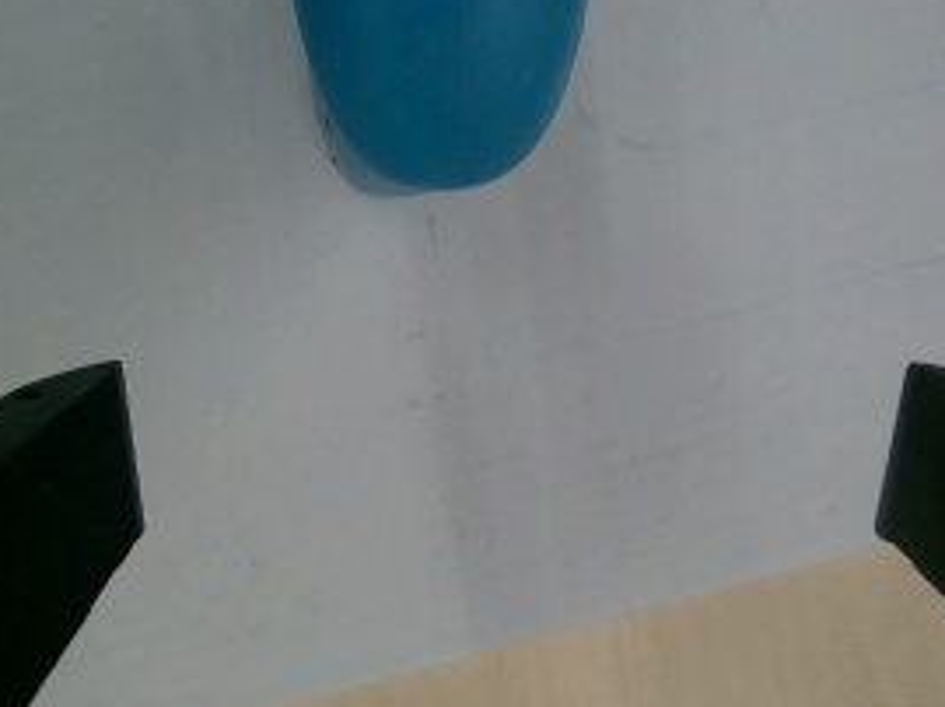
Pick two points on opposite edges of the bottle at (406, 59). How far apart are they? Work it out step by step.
Actual size: about 4.6 cm
Edges: (309, 59), (572, 59)
Apparent size = 572 - 309 = 263 px
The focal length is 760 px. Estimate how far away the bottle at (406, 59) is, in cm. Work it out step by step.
Distance = focal length * actual size / apparent size = 760 * 4.6 / 263 = 13.3 cm
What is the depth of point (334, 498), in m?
0.303
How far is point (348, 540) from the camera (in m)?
0.307
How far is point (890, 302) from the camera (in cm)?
31.9
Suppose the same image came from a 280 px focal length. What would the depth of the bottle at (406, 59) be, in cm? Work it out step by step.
Distance = focal length * actual size / apparent size = 280 * 4.6 / 263 = 4.9 cm
